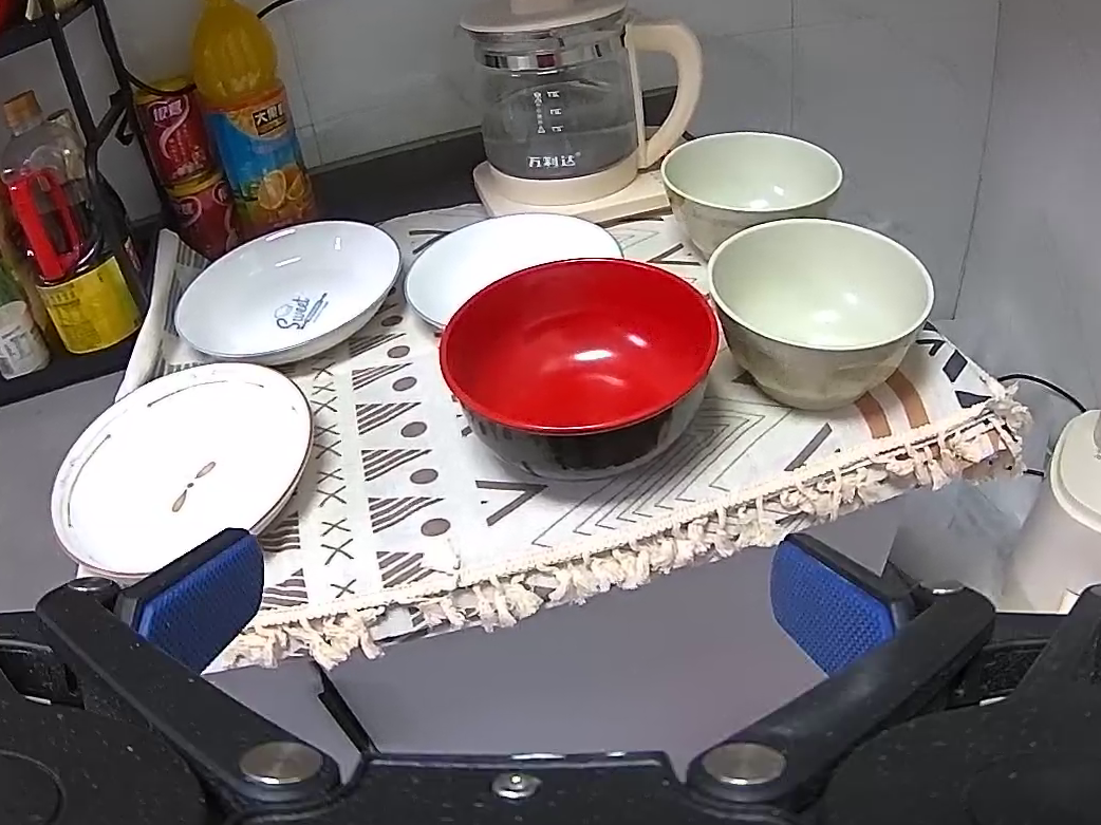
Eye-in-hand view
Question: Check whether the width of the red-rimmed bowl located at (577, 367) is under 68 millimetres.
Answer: no

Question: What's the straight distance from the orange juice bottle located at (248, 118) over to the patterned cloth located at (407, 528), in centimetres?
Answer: ~43.7 centimetres

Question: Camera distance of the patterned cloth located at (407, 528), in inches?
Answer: ~18.6 inches

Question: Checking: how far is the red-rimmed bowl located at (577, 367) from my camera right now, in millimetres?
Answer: ~537 millimetres

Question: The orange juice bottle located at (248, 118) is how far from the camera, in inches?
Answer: ~27.4 inches

